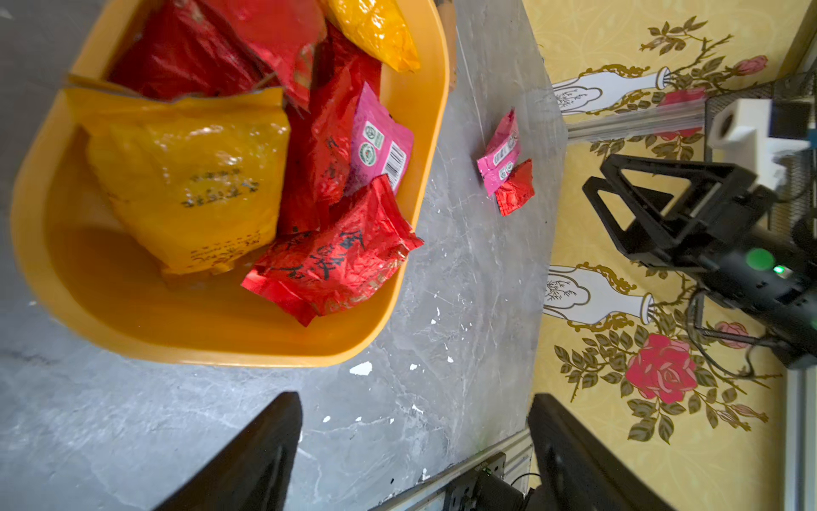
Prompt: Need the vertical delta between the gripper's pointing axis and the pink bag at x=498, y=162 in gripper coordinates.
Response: 10 mm up

